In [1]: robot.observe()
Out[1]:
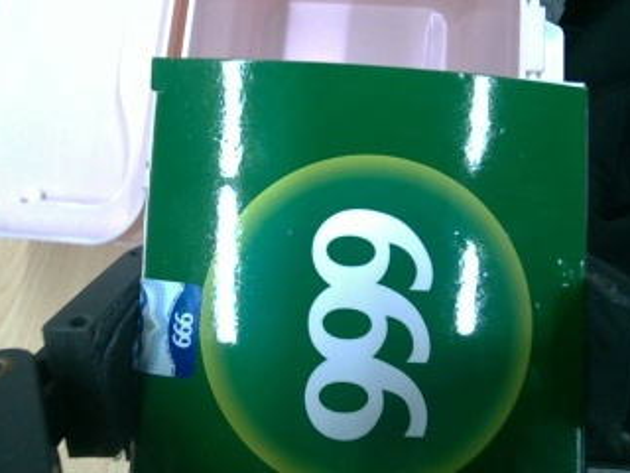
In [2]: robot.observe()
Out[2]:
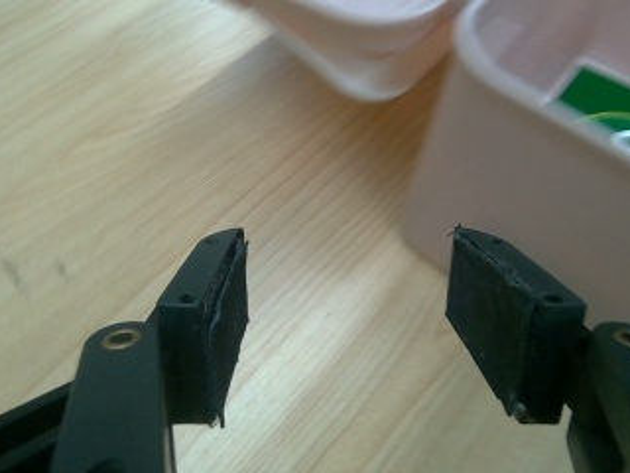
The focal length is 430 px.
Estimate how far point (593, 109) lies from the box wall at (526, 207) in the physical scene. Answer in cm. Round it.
17 cm
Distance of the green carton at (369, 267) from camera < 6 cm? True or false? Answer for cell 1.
false
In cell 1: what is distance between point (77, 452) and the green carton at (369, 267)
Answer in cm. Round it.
6 cm
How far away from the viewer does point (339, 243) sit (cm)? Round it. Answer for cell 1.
7 cm
